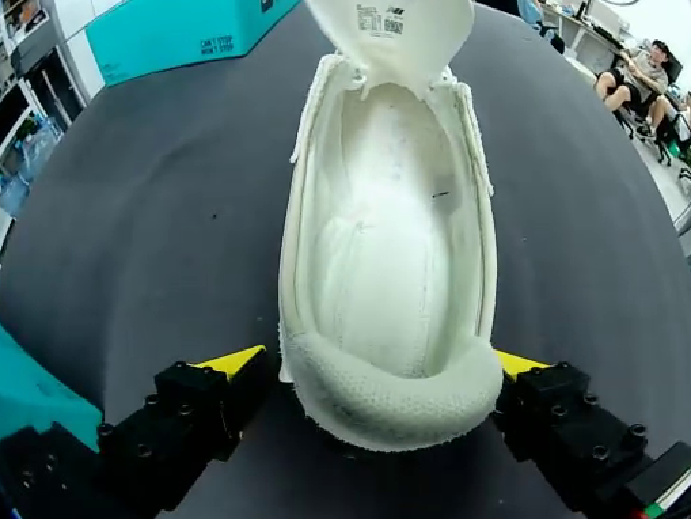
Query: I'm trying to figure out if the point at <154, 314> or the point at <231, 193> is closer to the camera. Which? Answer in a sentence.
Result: The point at <154, 314> is the nearer one.
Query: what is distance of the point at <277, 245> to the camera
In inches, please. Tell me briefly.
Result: Maybe 7.3 inches.
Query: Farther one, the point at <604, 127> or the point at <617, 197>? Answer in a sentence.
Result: I'd go with the point at <604, 127>.
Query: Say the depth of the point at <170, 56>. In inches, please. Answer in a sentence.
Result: I'd estimate 11.1 inches.
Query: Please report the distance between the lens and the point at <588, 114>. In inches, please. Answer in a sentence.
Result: I'd estimate 11.6 inches.
